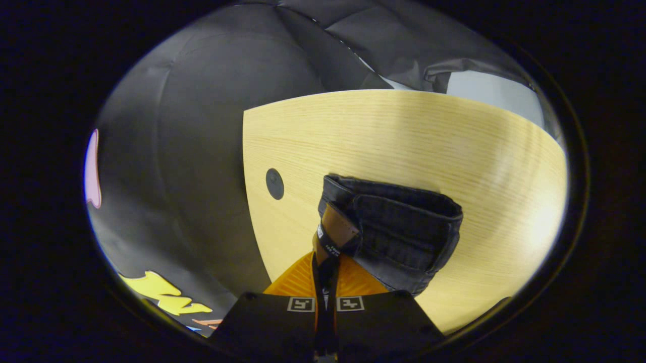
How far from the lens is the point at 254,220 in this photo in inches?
14.79

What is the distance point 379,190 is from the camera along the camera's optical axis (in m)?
0.139

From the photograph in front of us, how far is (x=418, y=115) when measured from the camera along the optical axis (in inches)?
4.09

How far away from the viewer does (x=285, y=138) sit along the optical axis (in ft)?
0.732

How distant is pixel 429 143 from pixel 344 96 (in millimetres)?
100

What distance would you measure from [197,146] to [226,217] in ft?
0.672

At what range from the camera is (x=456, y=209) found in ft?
0.305

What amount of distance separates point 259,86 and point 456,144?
38.8 centimetres

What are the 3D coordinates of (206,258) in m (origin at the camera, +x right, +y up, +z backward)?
(-0.322, -0.229, -0.312)

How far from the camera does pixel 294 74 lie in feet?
1.050

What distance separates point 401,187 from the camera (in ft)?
0.411

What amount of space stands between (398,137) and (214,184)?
0.360 metres

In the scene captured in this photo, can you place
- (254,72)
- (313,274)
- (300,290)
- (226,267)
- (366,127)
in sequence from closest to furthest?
(300,290) < (313,274) < (366,127) < (254,72) < (226,267)

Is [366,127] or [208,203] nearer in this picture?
[366,127]

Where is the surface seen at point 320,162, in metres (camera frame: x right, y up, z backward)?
(-0.004, 0.031, -0.187)

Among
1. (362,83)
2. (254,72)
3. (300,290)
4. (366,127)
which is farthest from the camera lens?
(362,83)

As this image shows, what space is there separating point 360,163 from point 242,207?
0.335 metres

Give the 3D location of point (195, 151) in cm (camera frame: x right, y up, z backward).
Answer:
(-26.7, 8.0, -25.2)

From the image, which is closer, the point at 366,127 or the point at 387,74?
the point at 366,127

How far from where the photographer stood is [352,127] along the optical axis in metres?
0.148

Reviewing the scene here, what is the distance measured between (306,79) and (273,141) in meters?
0.263

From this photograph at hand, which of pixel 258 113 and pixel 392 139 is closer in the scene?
pixel 392 139

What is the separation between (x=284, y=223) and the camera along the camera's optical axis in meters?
0.278
